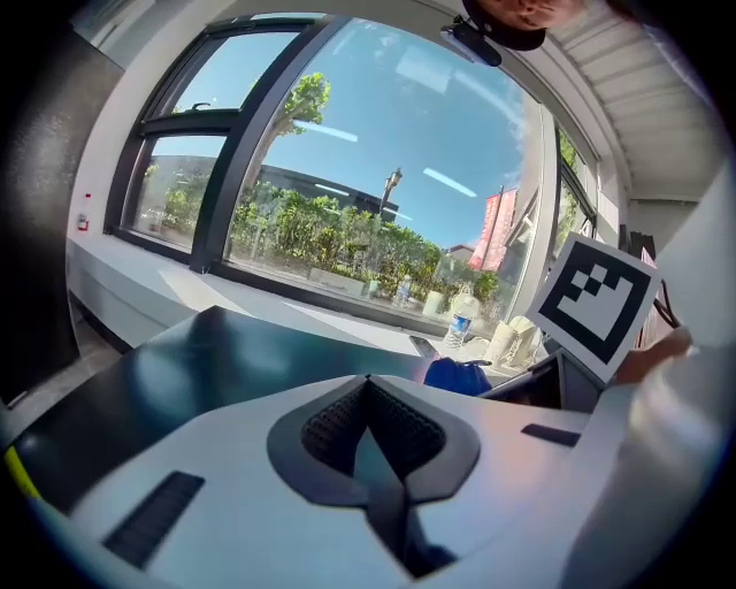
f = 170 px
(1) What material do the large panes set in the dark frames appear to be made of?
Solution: The large panes appear to be made of transparent glass.
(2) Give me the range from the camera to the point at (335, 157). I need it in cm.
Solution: The camera is 64.1 centimeters from the point at (335, 157).
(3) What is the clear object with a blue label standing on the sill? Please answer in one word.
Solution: Bottle
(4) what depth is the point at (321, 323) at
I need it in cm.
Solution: 54.7 centimeters from the camera.
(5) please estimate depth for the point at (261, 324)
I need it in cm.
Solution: About 24.1 centimeters from the camera.
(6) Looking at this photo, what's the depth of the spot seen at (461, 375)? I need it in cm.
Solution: Roughly 16.6 centimeters from the viewpoint.
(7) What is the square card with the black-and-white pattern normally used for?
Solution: It is normally used as a visual marker that allows a camera to track position and orientation.
